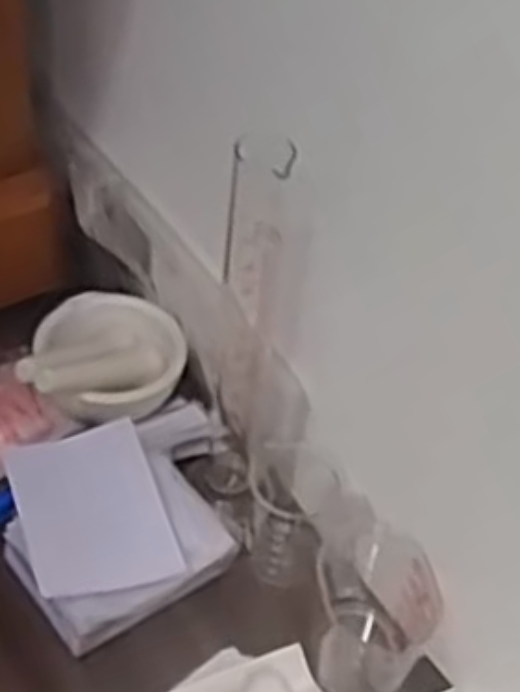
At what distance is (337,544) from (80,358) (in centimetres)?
21.0

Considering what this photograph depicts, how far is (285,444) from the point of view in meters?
0.70

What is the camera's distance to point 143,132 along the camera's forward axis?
79.0 cm

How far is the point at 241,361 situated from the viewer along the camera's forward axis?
0.69 metres

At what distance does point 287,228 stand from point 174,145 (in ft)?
0.69

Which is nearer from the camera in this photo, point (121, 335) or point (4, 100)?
point (4, 100)

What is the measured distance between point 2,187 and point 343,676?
383 millimetres

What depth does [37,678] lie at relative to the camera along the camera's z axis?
648 millimetres

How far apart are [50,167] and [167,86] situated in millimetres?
96

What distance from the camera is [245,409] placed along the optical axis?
2.321ft

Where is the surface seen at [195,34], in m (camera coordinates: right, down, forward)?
(-0.040, -0.191, 0.718)

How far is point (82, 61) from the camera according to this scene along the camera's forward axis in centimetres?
73.2

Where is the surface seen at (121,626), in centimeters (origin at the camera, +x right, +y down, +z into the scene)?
(-7.9, 16.0, 66.5)

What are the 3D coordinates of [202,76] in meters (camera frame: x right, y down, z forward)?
(-0.037, -0.173, 0.753)

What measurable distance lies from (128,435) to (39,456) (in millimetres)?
58

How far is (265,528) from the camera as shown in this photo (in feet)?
2.33

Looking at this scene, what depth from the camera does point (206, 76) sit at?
29.62 inches

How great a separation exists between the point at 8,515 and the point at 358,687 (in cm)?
23.4

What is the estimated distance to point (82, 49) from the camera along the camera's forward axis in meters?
0.72
